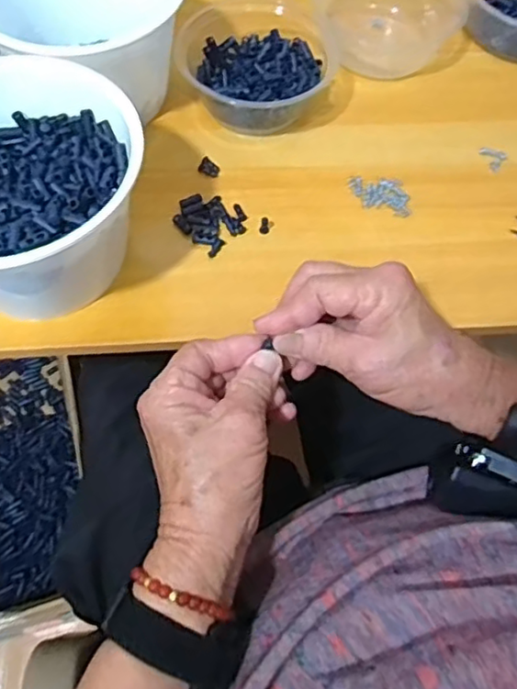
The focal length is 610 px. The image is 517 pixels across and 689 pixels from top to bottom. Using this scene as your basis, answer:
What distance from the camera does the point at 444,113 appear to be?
546 mm

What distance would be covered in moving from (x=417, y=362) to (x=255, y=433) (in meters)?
0.10

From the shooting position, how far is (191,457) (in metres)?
0.34

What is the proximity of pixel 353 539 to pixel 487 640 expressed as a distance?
4.04 inches

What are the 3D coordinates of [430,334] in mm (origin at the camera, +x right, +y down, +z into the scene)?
(97, -8, 349)

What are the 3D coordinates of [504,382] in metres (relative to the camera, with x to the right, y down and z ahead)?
(0.139, 0.019, 0.353)

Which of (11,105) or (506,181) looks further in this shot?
(506,181)

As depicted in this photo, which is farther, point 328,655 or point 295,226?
point 295,226

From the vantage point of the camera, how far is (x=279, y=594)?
0.38 metres

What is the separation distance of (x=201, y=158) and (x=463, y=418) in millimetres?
295

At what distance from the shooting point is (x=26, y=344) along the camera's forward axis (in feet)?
1.41

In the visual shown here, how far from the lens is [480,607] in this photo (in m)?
0.31

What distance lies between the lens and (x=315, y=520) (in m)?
0.43

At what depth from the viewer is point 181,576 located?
32.3 centimetres

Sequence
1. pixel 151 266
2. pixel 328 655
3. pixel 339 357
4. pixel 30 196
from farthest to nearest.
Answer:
pixel 151 266 > pixel 30 196 > pixel 339 357 > pixel 328 655

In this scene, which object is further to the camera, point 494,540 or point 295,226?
point 295,226

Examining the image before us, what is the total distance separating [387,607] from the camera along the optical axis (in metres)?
0.32

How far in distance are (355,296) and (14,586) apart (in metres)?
0.66

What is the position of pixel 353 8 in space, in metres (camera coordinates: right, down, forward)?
(0.096, -0.341, 0.578)

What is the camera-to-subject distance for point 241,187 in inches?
19.56

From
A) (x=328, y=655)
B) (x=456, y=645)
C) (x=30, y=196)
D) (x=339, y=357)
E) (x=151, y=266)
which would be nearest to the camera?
(x=456, y=645)

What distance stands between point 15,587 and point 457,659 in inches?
26.52

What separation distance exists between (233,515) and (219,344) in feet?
0.33
